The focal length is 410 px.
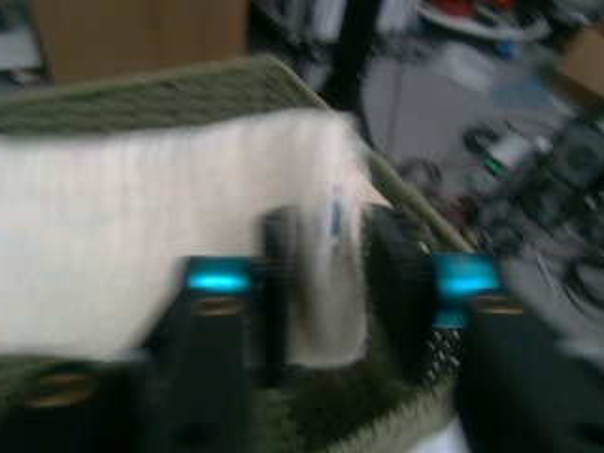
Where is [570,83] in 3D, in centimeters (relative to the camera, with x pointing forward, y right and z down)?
(211.6, 136.5, -72.5)

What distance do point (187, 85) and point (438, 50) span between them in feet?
7.778

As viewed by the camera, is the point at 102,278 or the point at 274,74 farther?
the point at 274,74

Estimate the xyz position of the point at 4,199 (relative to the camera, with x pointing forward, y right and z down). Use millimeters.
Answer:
(167, -125, -12)

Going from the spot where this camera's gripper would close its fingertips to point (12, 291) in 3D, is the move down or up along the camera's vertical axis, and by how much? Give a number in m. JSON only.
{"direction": "down", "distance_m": 0.020}

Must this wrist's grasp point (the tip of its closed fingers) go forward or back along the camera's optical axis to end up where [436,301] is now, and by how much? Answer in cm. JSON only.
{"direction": "back", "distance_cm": 3.4}

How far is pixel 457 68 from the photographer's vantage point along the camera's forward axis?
216.4cm

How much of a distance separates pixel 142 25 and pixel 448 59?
156.2cm

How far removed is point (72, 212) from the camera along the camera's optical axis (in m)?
0.169

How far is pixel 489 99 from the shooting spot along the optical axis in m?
2.042

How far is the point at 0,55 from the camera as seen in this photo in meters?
1.453

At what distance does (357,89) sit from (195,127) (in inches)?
43.00

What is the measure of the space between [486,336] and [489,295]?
1.3 cm

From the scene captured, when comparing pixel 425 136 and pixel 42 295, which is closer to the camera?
pixel 42 295

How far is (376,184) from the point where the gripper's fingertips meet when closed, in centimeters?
14.1

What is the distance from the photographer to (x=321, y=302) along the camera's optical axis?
11.8cm

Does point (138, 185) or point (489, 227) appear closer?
point (138, 185)

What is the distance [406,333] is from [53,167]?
164 millimetres

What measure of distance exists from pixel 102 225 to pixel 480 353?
0.153m

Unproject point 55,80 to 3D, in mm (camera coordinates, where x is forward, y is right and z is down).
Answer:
(1476, -911, -541)

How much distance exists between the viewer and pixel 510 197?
1440 millimetres

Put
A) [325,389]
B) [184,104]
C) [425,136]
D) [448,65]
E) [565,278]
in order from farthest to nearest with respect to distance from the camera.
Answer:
[448,65] > [425,136] > [565,278] > [184,104] > [325,389]

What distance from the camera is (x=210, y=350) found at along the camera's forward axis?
6.0 centimetres

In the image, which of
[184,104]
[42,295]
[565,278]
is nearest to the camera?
[42,295]

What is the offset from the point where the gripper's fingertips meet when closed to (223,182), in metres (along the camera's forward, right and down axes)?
(0.052, -0.037, -0.024)

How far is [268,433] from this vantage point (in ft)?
0.800

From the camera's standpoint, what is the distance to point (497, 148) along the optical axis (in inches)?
56.59
